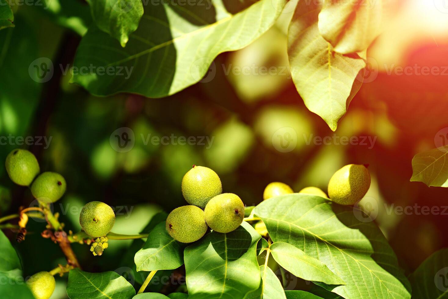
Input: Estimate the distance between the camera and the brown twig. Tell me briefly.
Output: Roughly 485 mm.
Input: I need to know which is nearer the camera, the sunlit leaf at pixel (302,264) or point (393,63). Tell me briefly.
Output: That would be the sunlit leaf at pixel (302,264).
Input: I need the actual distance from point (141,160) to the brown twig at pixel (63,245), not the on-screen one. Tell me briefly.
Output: roughly 135 mm
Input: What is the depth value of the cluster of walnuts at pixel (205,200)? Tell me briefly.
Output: 435 mm, roughly.
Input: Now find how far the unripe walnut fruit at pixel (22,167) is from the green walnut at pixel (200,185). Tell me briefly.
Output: roughly 182 mm
